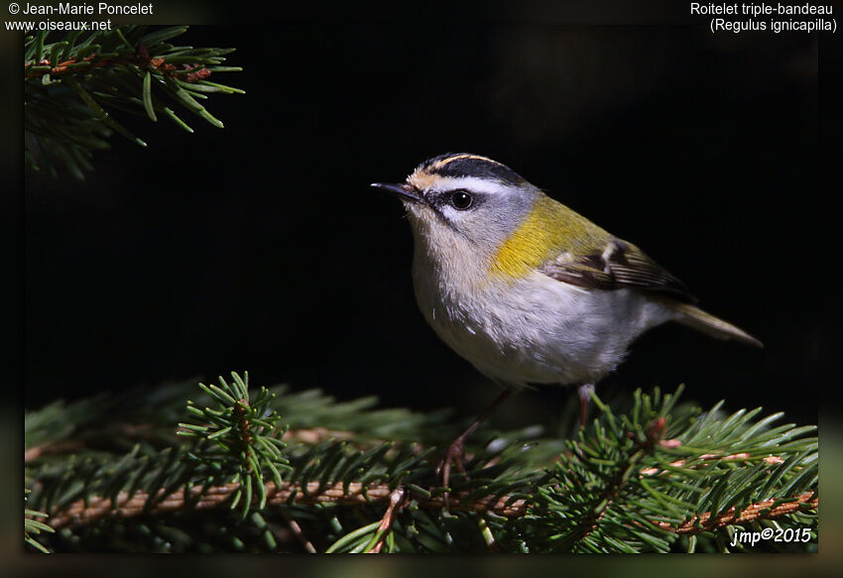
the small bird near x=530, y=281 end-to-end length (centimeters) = 9
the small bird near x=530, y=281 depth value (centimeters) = 22
